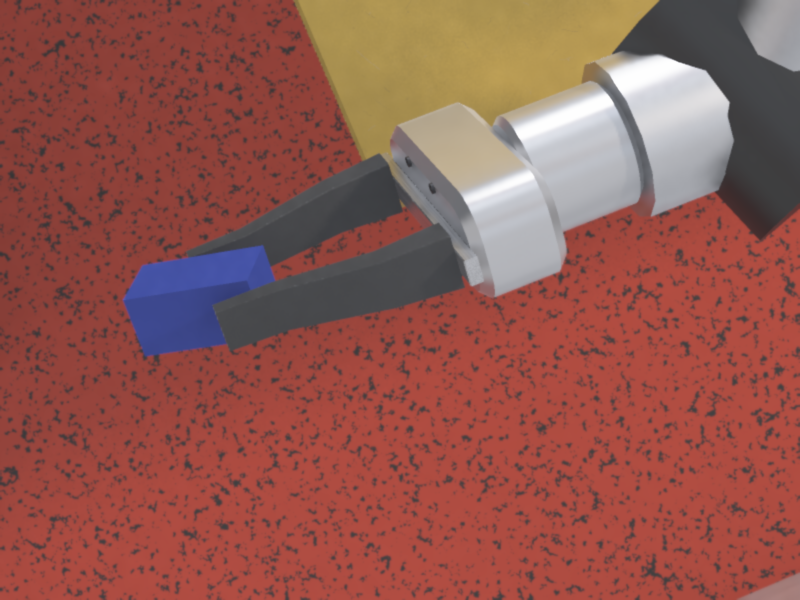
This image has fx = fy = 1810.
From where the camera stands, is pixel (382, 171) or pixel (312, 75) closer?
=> pixel (382, 171)
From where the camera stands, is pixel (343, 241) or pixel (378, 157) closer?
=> pixel (378, 157)
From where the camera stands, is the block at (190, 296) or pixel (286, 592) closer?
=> block at (190, 296)
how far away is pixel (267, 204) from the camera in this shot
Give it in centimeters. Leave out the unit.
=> 173
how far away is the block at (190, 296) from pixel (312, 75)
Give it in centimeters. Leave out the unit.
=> 101
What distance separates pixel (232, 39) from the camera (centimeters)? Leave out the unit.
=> 175
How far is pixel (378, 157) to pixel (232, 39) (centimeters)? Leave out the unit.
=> 96
